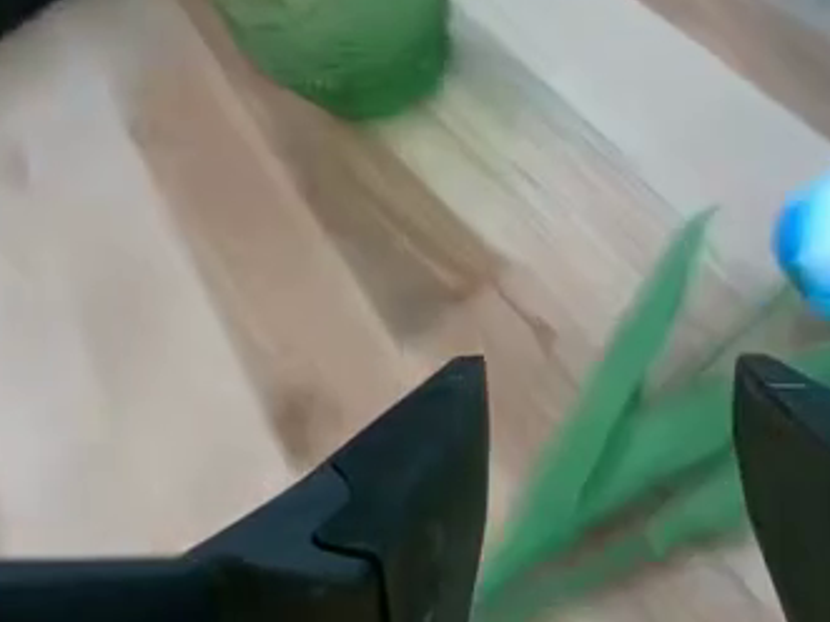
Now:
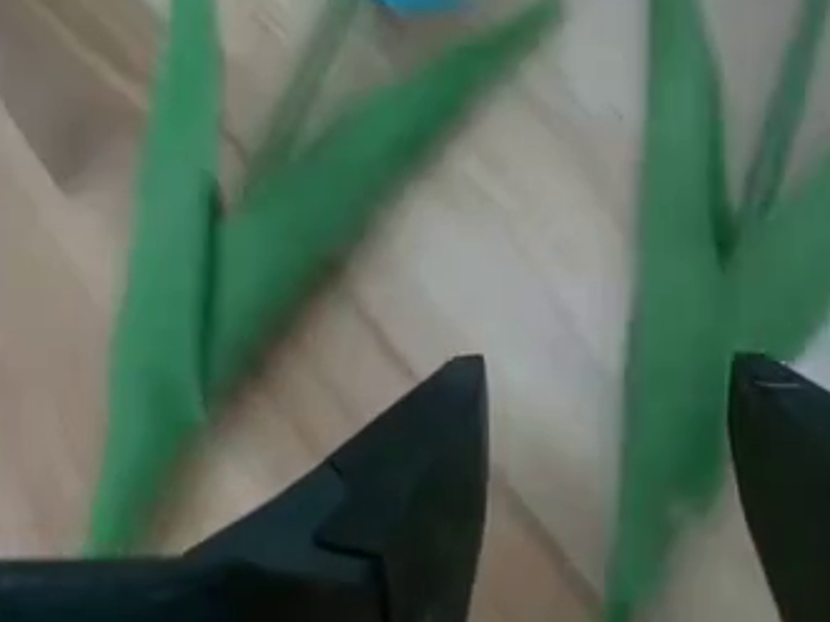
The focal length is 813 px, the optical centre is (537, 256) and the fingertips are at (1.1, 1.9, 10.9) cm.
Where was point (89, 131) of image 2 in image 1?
[421, 309]
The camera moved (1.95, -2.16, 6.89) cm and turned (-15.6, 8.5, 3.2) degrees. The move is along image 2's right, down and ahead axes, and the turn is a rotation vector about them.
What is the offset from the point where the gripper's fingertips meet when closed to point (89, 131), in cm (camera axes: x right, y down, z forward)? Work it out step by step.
Match in image 1: (421, 309)
Lens distortion: small
Corrected for the turn = (421, 309) rotated by (15.6, -8.5, -3.2) degrees = (287, 93)
Disparity in x = 287 - 89 = 198 px
Pixels from centre = 287 - 537 = -250 px
Depth = (focal length * move right - pixels from centre * move ahead) / disparity = (813 * 1.95 - (-250) * 6.89) / 198 = (1585.35 - (-1722.5)) / 198 = 3307.85 / 198 = 16.7 cm
Right of the camera = (x - centre x) * depth / focal length = (89 - 537) * 16.7 / 813 = -9.2 cm
Down from the camera = (y - centre y) * depth / focal length = (131 - 256) * 16.7 / 813 = -2.6 cm
From the fingertips = (right, down, depth) - fingertips = (-9.2, -2.6, 16.7) - (1.1, 1.9, 10.9) = (-10.3, -4.5, 5.8) cm
If I closed now, would that point be between the fingertips? no
